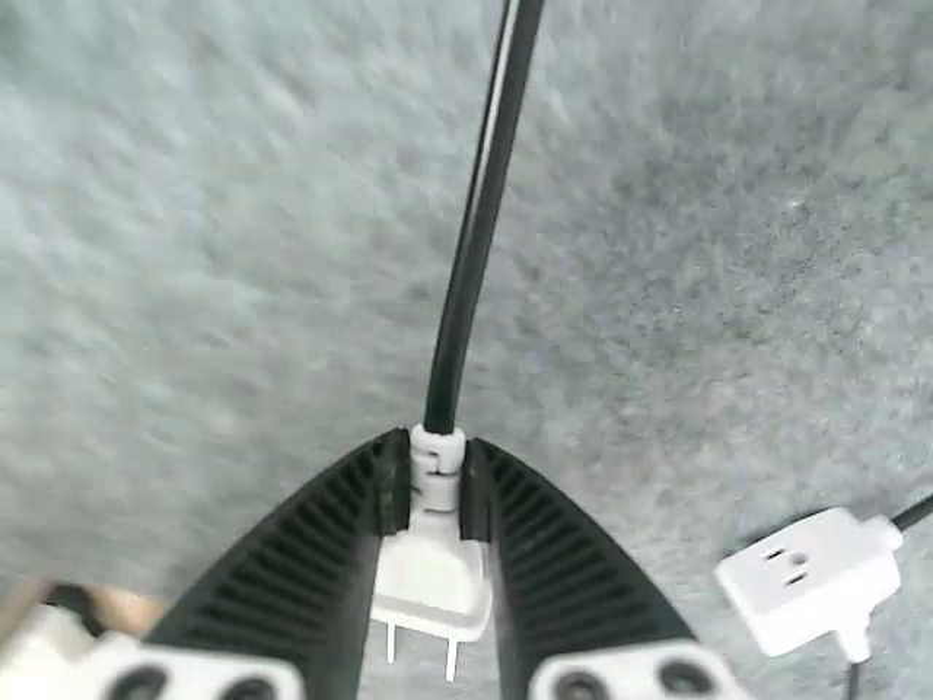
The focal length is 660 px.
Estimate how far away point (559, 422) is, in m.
0.214
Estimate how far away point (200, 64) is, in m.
0.169
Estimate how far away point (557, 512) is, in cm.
10.7
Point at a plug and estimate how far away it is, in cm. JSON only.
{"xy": [814, 579], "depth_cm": 21.2}
